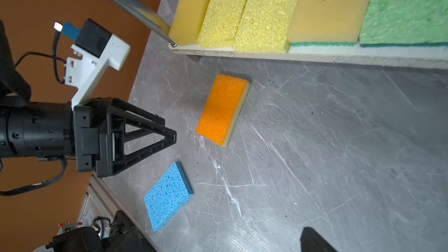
> Would it be wrong to say the gripper is to the right of the blue sponge at column 167, row 196 in the wrist camera image?
No
> If things can only be pushed rightward in the camera's view, which of the green sponge at column 425, row 10 or the blue sponge at column 167, row 196 should be pushed to widen the gap between them?
The green sponge
> Which horizontal direction in the image must a gripper holding the green sponge at column 425, row 10 go to deliver it to the orange sponge at column 230, row 88, right or left?
Left
